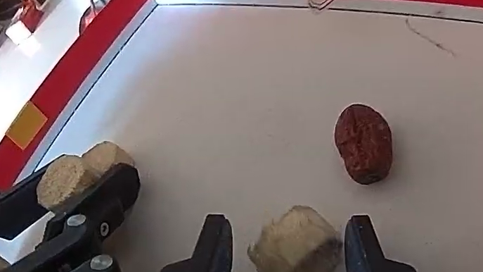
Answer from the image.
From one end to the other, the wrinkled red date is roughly 3cm.
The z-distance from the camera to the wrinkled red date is 14cm.
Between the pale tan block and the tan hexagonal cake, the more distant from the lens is the tan hexagonal cake.
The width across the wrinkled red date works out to 2cm.
